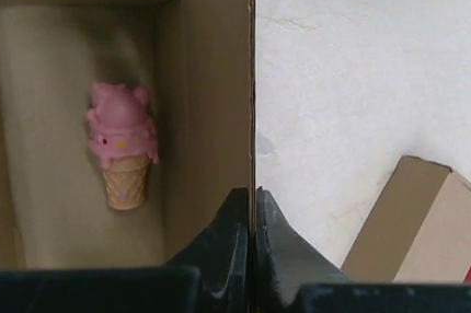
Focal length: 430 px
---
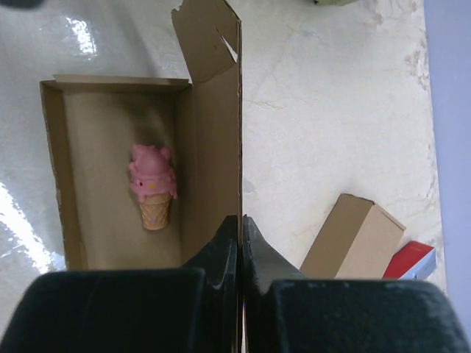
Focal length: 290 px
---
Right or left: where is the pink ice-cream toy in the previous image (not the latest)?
left

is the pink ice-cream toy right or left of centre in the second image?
left

